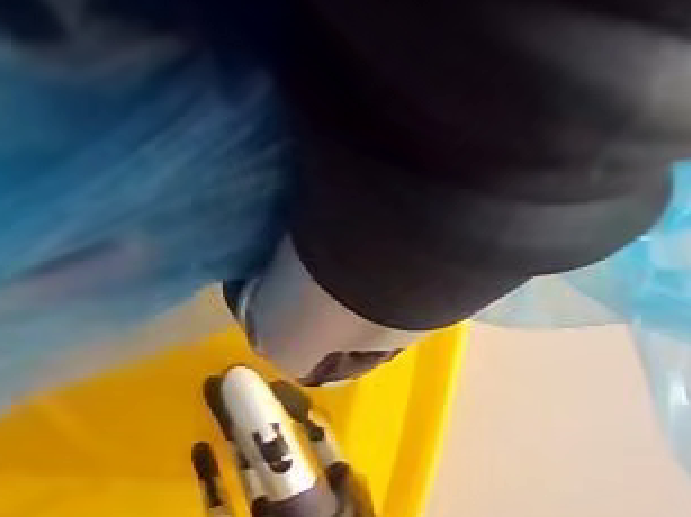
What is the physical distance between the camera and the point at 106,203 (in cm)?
9.7

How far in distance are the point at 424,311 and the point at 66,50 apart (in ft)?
0.201

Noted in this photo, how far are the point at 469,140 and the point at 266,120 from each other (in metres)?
0.035

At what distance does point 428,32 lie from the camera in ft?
0.200

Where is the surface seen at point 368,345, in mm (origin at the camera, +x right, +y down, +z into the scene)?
(3, 13, 103)

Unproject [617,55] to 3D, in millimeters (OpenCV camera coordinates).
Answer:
(23, -17, 57)

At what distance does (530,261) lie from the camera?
0.079 m

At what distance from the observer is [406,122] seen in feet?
0.223

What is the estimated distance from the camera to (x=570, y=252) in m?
0.080

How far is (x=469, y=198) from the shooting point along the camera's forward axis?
73 millimetres

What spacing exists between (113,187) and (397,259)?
43 mm

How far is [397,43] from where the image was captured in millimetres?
63

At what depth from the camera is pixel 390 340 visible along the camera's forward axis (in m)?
0.100

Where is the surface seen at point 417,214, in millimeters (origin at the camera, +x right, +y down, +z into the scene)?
(8, -5, 76)

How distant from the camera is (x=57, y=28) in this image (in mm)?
93
